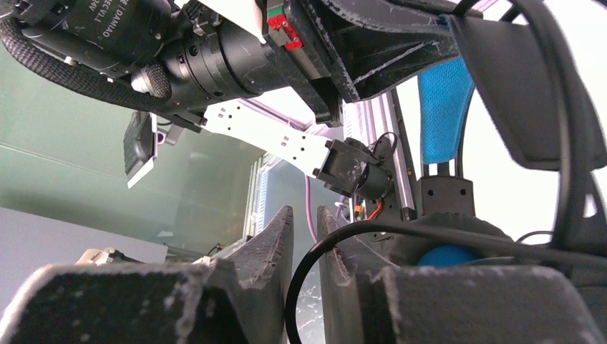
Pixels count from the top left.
When the surface at (383, 41) and the surface at (60, 25) are compared by distance to the camera, the closer is the surface at (60, 25).
The surface at (212, 173) sits 158.5 centimeters from the camera.
Measured from the camera, the surface at (445, 52) is 17.6 centimeters away.
Relative to the camera, the surface at (42, 193) sits at a depth of 154.9 centimeters.
